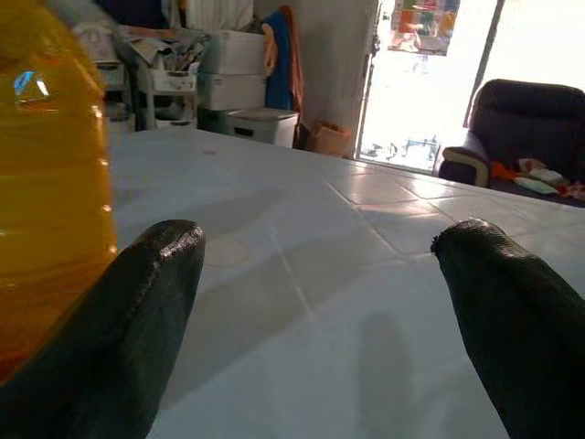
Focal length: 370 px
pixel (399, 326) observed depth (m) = 0.236
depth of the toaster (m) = No toaster in this image
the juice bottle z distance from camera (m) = 0.126
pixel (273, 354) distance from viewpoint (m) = 0.205
